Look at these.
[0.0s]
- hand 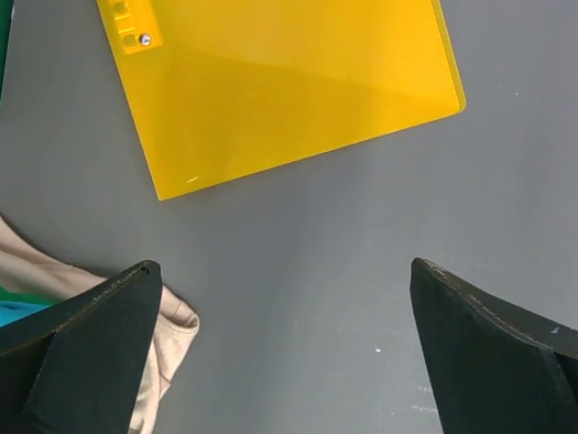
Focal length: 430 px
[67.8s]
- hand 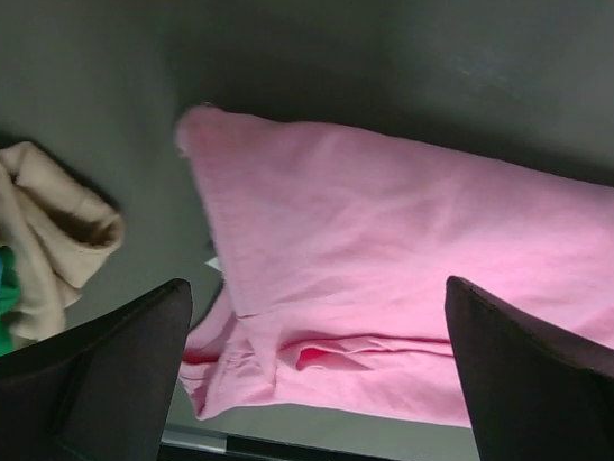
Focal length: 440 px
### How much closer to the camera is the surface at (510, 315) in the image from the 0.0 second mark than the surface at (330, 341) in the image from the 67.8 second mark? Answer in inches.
5.4 in

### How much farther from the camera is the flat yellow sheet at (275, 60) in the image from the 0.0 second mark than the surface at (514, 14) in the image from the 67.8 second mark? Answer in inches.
7.5 in

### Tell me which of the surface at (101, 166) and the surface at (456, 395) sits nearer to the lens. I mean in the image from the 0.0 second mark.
the surface at (456, 395)

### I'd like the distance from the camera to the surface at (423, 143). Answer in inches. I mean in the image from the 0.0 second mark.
about 13.0 in

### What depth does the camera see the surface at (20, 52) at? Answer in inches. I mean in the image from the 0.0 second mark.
about 12.4 in

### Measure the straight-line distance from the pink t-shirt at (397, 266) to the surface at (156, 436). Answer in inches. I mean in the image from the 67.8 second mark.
about 4.3 in

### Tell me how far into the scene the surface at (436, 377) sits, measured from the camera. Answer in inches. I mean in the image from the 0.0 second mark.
about 4.8 in

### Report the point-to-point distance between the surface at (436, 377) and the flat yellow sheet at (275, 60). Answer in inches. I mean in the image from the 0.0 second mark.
about 10.2 in

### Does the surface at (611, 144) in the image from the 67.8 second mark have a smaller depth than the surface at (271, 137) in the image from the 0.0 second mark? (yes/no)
yes

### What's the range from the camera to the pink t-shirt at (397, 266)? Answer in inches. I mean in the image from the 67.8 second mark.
about 7.1 in

